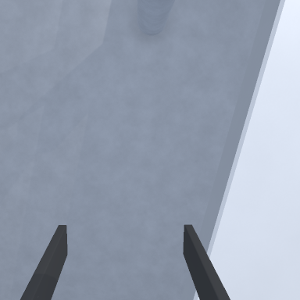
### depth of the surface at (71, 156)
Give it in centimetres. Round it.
Estimated at 98 cm.

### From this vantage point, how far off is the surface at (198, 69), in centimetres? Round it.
About 95 cm from the camera.

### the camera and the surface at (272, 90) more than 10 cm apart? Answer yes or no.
Yes.

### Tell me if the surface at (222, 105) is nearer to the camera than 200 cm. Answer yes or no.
Yes.

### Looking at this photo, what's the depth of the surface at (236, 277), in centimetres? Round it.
Approximately 21 cm.

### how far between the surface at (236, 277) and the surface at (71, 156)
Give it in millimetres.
About 841 mm.

